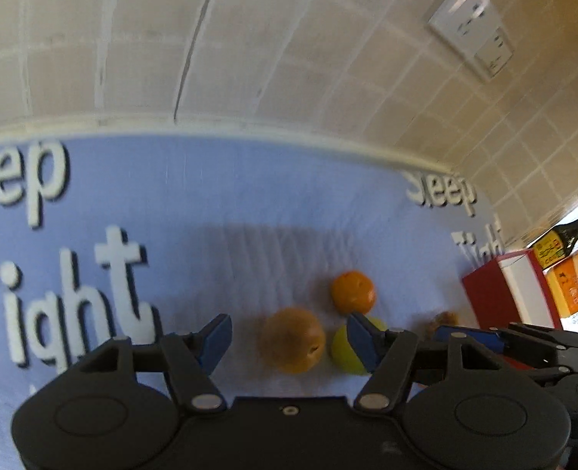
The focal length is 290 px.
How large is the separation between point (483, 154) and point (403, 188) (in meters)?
0.236

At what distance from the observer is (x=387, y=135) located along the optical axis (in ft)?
1.171

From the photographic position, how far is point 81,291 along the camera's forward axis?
0.483 feet

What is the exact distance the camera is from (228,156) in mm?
258

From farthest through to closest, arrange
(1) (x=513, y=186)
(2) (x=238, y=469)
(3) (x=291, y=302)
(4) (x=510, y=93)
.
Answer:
(1) (x=513, y=186) → (4) (x=510, y=93) → (3) (x=291, y=302) → (2) (x=238, y=469)

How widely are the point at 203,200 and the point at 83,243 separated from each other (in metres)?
0.101

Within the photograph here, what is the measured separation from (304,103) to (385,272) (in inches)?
7.58

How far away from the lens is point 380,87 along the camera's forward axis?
278 mm

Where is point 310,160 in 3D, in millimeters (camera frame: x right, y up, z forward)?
(23, 81, 307)

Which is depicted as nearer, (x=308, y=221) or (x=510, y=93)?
(x=308, y=221)

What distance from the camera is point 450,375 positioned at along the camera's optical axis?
0.062 metres

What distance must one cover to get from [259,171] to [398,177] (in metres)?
0.213

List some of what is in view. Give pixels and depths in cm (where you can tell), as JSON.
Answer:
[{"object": "blue mat", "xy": [250, 196], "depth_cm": 24.7}, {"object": "red box", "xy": [496, 288], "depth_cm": 28.7}, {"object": "brownish-orange fruit", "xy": [293, 340], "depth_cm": 16.5}, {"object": "tangerine", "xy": [353, 292], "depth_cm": 21.9}, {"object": "tiled wall", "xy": [250, 58], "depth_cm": 21.1}, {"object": "dark bottle", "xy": [562, 235]}]

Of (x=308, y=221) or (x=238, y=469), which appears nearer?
(x=238, y=469)

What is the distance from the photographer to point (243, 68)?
21.7 cm

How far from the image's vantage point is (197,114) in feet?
0.798

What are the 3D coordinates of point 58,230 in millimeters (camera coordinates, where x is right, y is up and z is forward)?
(-164, 6, 155)

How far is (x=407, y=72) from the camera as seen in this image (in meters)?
0.264
